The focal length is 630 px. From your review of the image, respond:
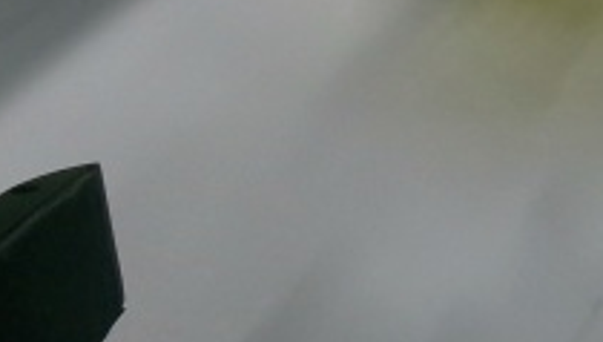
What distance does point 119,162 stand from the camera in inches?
6.30

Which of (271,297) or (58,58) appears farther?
(58,58)

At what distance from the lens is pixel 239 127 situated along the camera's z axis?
16.0 centimetres

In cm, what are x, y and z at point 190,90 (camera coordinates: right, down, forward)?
(-2.8, -2.1, 16.9)

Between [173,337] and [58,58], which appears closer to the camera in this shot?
[173,337]

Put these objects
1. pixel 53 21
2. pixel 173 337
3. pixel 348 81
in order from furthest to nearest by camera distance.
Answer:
1. pixel 53 21
2. pixel 348 81
3. pixel 173 337

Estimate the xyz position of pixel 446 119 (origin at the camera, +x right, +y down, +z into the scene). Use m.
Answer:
(0.036, -0.013, 0.153)

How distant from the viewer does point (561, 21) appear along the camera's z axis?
164mm

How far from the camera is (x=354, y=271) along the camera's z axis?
136 millimetres

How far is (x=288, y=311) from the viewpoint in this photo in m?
0.134

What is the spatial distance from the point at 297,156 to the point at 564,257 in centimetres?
6.6

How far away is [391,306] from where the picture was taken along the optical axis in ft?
0.429

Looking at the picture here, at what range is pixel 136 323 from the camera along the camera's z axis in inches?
5.41

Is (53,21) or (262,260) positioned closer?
(262,260)

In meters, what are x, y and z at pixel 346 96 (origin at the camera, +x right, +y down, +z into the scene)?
(0.012, -0.019, 0.161)

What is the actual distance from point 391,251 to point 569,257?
0.039 metres

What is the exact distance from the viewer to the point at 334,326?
130 mm

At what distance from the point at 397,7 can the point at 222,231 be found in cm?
7.9

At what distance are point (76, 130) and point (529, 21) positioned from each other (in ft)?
0.403

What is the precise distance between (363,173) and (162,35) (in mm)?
72

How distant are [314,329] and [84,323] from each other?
5.8 centimetres

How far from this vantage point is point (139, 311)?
0.455 ft

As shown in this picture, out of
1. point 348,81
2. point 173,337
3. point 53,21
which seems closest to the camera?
point 173,337
